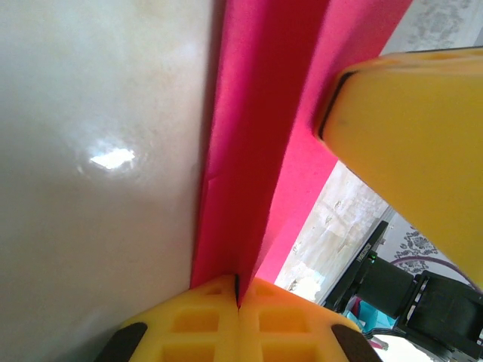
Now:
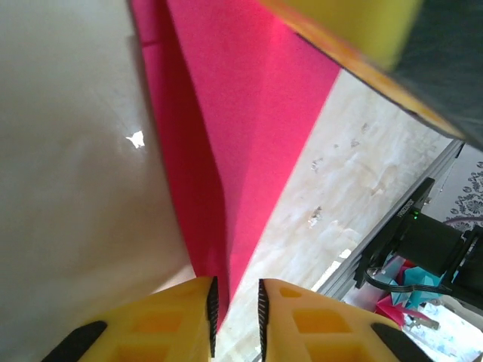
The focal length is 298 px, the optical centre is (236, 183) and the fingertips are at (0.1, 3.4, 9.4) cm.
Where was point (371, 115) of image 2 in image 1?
[343, 193]
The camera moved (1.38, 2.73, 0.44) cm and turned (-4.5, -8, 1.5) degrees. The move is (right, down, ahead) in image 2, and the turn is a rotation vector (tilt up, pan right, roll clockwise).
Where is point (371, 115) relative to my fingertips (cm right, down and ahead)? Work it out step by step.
Match in image 1: (343, 193)
Lens distortion: small
With the camera's turn undone = (343, 193) rotated by (4.5, 8, -1.5) degrees = (393, 166)
Shift in y = 166 - 115 = 51 px
Pixels from centre = 166 - 183 = -17 px
Depth = (focal length * move down - pixels from centre * move ahead) / shift = (298 * 2.73 - (-17) * 0.44) / 51 = (813.54 - (-7.48)) / 51 = 821.02 / 51 = 16.1 cm
Right of the camera = (x - centre x) * depth / focal length = (371 - 236) * 16.1 / 298 = 7.3 cm
Down from the camera = (y - centre y) * depth / focal length = (115 - 183) * 16.1 / 298 = -3.7 cm
From the fingertips = (right, down, depth) - fingertips = (7.3, -3.7, 16.1) - (0.1, 3.4, 9.4) = (7.2, -7.1, 6.7) cm
Between the fingers? no
